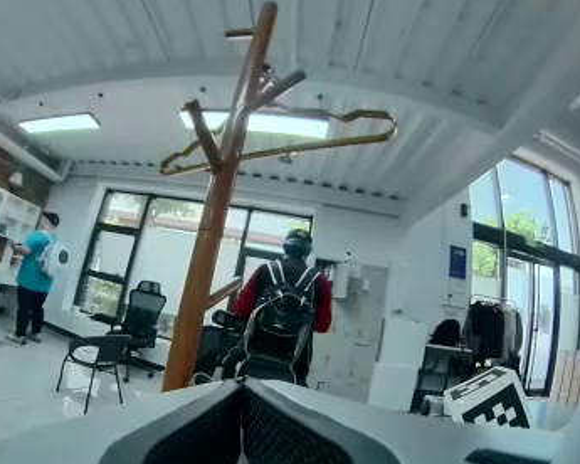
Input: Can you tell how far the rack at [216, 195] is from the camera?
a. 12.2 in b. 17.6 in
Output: a
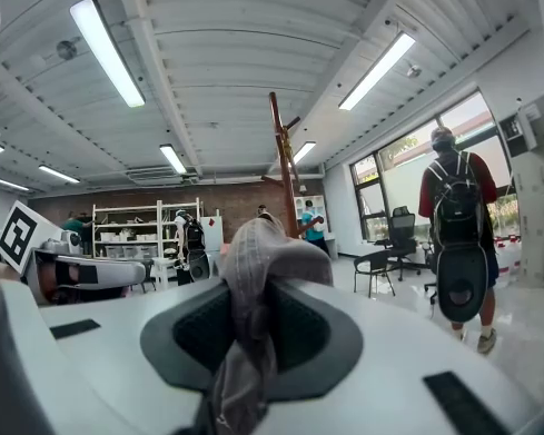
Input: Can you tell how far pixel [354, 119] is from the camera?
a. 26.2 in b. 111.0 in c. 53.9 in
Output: b
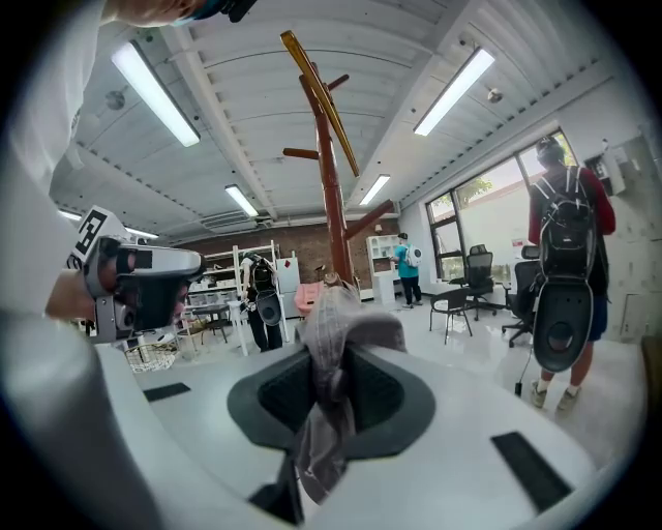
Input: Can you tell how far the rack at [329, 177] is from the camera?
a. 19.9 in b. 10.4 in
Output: b
